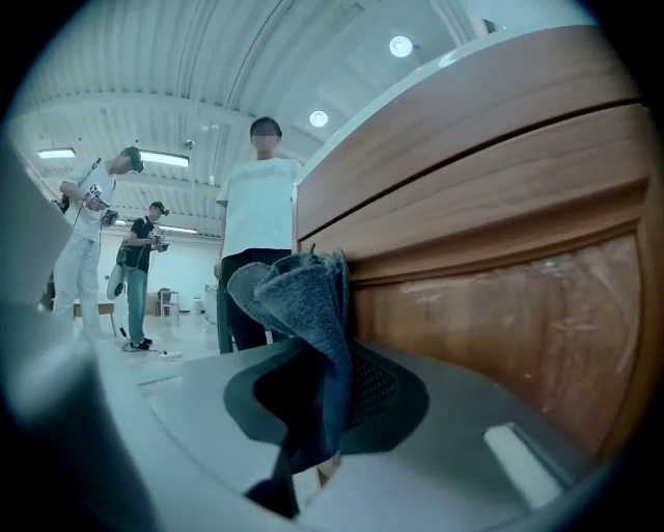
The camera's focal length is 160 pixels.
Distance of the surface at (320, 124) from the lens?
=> 386.1 cm
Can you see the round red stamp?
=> No
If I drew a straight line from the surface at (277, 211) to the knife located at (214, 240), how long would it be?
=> Can't see any knife
